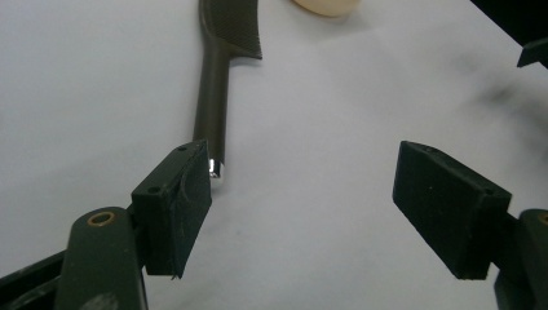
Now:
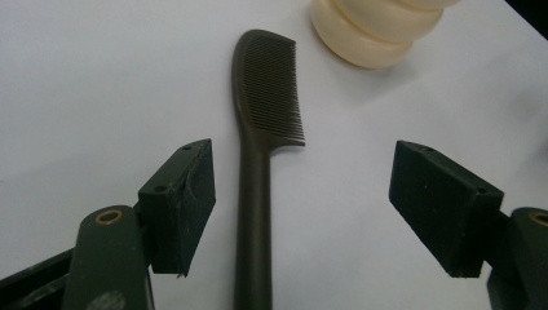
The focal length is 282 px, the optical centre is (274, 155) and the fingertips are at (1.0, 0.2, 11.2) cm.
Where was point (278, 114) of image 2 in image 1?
[239, 29]
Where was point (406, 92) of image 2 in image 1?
[360, 39]
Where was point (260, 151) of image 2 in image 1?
[220, 59]
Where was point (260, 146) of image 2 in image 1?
[220, 54]
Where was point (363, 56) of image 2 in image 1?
[318, 0]
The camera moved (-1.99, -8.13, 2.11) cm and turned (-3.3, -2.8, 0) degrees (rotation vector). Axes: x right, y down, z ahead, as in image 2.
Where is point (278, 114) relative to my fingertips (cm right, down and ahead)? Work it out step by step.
In image 1: (239, 29)
Lens distortion: small
Without the rotation = (239, 29) rotated by (3.3, 2.8, 0) degrees = (252, 10)
Shift in y = 10 - 114 = -104 px
Pixels from centre = 10 - 155 = -145 px
Depth = (focal length * move down - pixels from centre * move ahead) / shift = (282 * (-8.13) - (-145) * 2.11) / (-104) = (-2292.66 - (-305.95)) / (-104) = -1986.71 / (-104) = 19.1 cm
Right of the camera = (x - centre x) * depth / focal length = (278 - 274) * 19.1 / 282 = 0.3 cm
Down from the camera = (y - centre y) * depth / focal length = (114 - 155) * 19.1 / 282 = -2.8 cm
Offset = (right, down, depth) - fingertips = (0.3, -2.8, 19.1) - (1.0, 0.2, 11.2) = (-0.7, -3.0, 7.9) cm
Between the fingers? no
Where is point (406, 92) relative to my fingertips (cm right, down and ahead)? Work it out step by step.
In image 1: (360, 39)
Lens distortion: small
Without the rotation = (360, 39) rotated by (3.3, 2.8, 0) degrees = (378, 17)
Shift in y = 17 - 92 = -75 px
Pixels from centre = 17 - 155 = -138 px
Depth = (focal length * move down - pixels from centre * move ahead) / shift = (282 * (-8.13) - (-138) * 2.11) / (-75) = (-2292.66 - (-291.18)) / (-75) = -2001.48 / (-75) = 26.7 cm
Right of the camera = (x - centre x) * depth / focal length = (406 - 274) * 26.7 / 282 = 12.5 cm
Down from the camera = (y - centre y) * depth / focal length = (92 - 155) * 26.7 / 282 = -6.0 cm
Offset = (right, down, depth) - fingertips = (12.5, -6.0, 26.7) - (1.0, 0.2, 11.2) = (11.5, -6.2, 15.5) cm
Between the fingers? no
